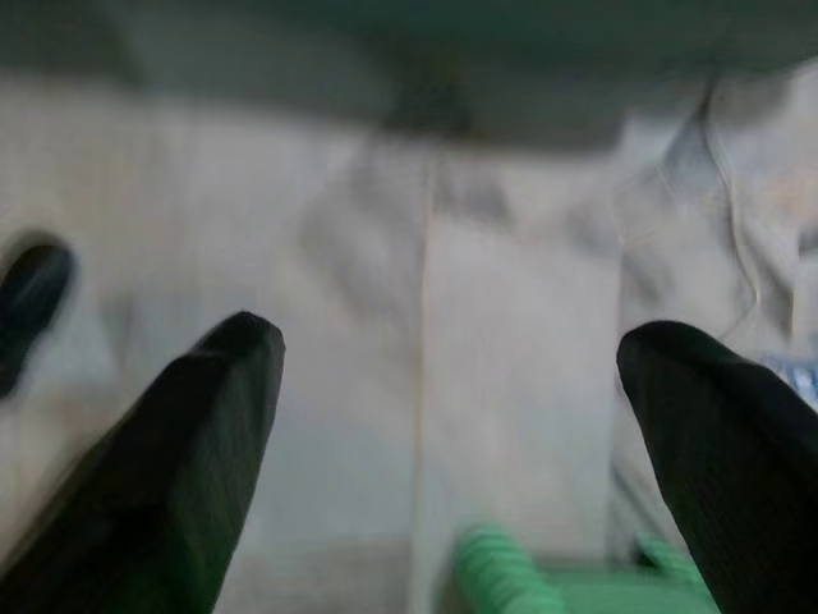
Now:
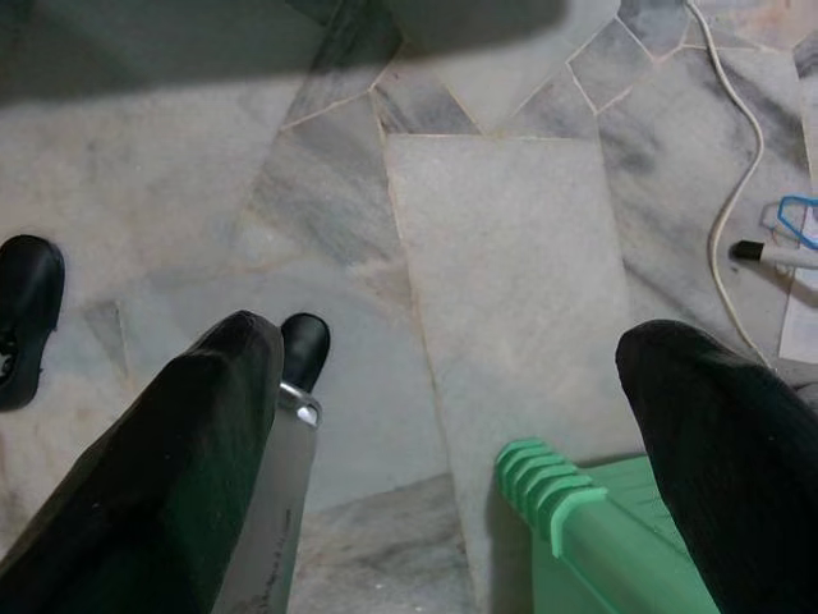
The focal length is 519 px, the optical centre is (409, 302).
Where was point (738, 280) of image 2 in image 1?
hidden
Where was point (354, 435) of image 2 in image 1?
[329, 488]
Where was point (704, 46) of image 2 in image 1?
[726, 206]
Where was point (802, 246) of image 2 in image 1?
hidden
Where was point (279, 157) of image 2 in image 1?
[328, 208]
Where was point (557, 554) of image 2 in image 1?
out of view
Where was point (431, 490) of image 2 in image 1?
[387, 557]
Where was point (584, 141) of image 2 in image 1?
[608, 262]
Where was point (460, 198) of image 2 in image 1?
[484, 288]
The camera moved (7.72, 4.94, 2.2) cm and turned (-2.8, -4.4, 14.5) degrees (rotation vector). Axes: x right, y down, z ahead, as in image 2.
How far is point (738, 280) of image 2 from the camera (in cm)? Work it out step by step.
Match in image 1: hidden, so can't triangulate
Depth by eye: about 74.8 cm
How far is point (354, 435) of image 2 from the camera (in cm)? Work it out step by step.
Match in image 1: (329, 488)
Lens distortion: small
With the camera's turn undone = (329, 488) rotated by (2.8, 4.4, -14.5) degrees = (415, 468)
Disparity in x = 415 - 354 = 61 px
Pixels from centre = 415 - 409 = 6 px
Depth = (focal length * move right - pixels from centre * move ahead) / disparity = (519 * 7.72 - 6 * 2.2) / 61 = (4006.68 - 13.2) / 61 = 3993.48 / 61 = 65.5 cm
